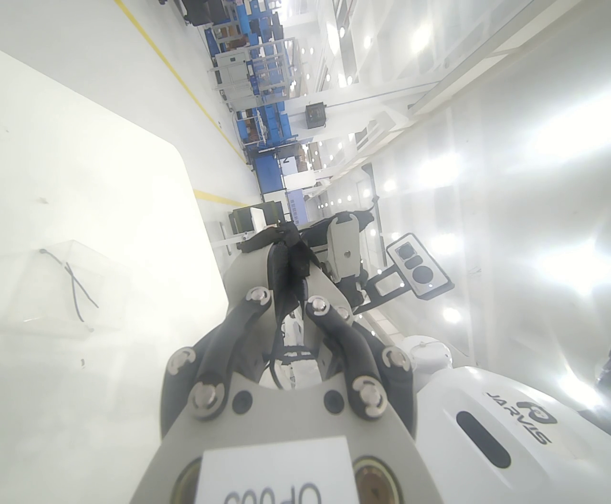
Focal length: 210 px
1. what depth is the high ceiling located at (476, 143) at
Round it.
149 in
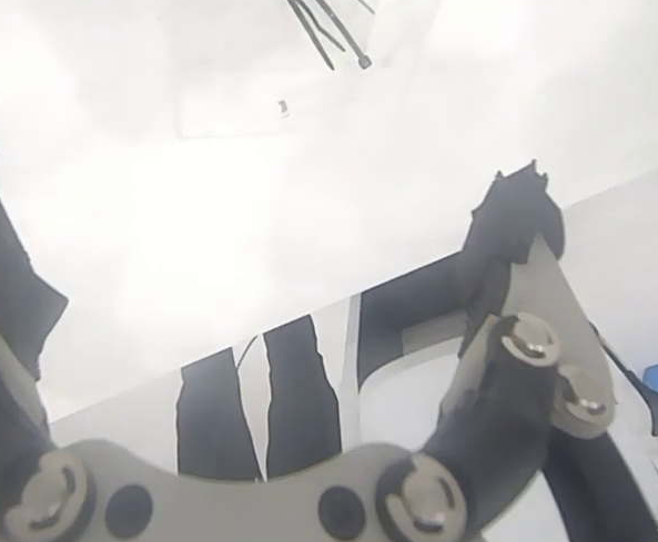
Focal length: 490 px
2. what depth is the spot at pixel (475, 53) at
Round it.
9 in
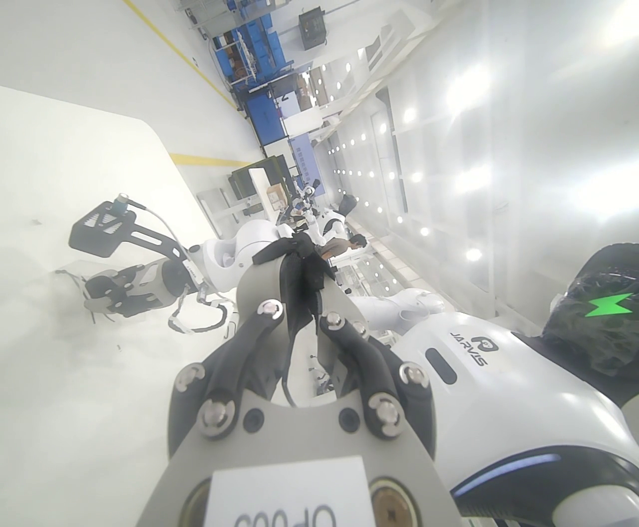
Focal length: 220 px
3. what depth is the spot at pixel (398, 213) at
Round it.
256 in
